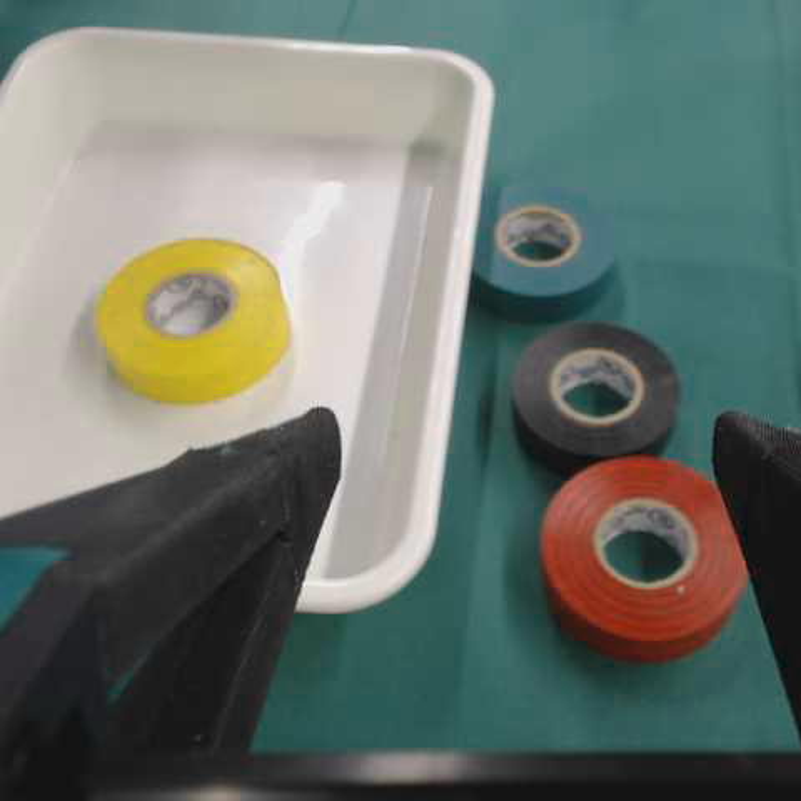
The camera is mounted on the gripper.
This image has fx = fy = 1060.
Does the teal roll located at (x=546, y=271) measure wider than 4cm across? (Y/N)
Y
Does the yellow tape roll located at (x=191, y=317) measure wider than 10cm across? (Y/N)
N
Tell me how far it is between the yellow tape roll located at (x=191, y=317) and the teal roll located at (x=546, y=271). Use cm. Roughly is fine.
About 15cm
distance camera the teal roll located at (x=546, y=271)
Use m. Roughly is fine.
About 0.46m
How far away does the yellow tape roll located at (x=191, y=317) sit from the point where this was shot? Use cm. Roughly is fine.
About 45cm
